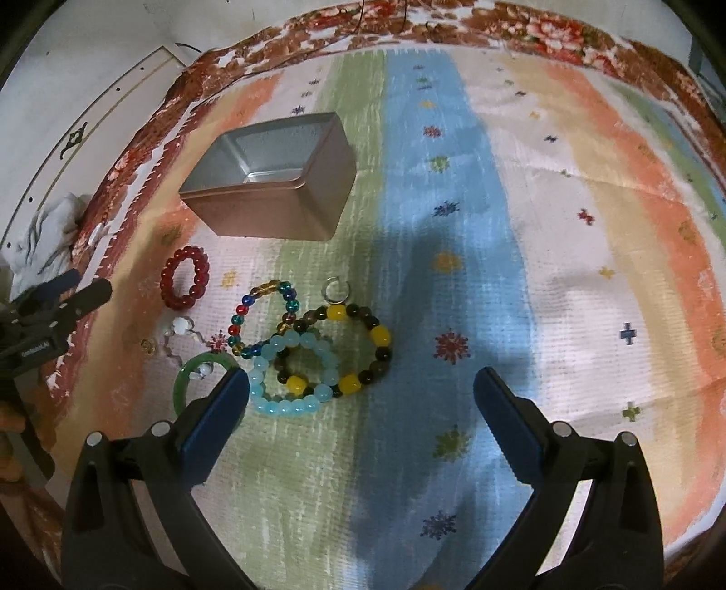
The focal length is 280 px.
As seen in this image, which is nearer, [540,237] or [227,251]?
[540,237]

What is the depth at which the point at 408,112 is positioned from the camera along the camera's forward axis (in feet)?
0.951

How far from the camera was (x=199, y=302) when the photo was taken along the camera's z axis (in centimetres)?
23.5

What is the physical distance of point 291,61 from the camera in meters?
0.485

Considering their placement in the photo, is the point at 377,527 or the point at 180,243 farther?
the point at 180,243

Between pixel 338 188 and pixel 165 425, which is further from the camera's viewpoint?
pixel 338 188

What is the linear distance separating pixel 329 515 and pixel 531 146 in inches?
14.86

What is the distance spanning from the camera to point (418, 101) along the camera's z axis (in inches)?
11.73

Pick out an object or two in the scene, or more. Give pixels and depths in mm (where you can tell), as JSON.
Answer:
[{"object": "pale blue bead bracelet", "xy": [324, 392]}, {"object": "dark-and-yellow bead bracelet", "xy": [344, 351]}, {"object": "green bangle", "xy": [190, 379]}, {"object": "multicolour bead bracelet", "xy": [263, 325]}, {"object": "open metal tin", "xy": [277, 213], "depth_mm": 208}, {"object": "small silver ring", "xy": [336, 290]}]

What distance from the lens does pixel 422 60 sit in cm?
36.9

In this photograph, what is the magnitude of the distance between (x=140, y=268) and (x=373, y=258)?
0.308 m

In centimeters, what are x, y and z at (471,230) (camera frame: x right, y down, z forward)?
(8.4, -4.9, 20.2)

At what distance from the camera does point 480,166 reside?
0.228 metres

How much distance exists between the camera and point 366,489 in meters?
0.141

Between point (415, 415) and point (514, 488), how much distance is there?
0.084 meters

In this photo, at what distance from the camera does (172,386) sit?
0.201m

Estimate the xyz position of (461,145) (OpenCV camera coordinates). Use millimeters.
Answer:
(101, -152, 246)

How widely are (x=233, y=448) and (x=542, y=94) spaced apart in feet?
1.889
